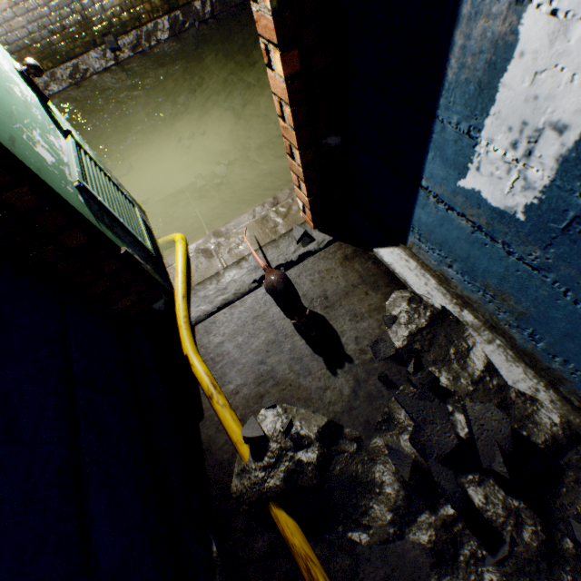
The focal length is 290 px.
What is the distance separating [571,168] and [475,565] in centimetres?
140

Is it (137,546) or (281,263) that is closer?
(137,546)

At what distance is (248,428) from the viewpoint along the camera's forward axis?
1.42 meters

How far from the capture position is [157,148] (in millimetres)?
3932

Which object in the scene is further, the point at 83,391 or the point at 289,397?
the point at 289,397

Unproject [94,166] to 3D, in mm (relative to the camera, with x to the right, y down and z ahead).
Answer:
(-1226, -776, 1820)

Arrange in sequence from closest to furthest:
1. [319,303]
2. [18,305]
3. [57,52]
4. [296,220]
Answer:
[18,305] < [319,303] < [296,220] < [57,52]

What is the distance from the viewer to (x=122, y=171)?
3.72m

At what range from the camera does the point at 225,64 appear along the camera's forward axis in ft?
14.5

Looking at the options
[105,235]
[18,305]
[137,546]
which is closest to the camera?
[137,546]

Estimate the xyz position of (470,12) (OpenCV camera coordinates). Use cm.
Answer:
(48, -74, 77)

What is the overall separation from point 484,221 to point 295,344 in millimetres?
1093

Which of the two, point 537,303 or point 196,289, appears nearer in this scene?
point 537,303

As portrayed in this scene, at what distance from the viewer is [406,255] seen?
1695 mm

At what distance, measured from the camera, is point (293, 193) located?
229 cm

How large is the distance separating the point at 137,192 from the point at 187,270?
2132 millimetres

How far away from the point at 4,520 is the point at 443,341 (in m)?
1.68

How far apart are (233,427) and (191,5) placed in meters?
5.94

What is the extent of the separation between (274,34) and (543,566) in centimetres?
220

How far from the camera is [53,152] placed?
4.58ft

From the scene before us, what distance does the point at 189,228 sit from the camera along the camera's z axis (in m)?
2.70

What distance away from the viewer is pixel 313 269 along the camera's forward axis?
1937 mm

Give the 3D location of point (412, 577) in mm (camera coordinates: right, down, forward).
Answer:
(479, 1128, 1141)
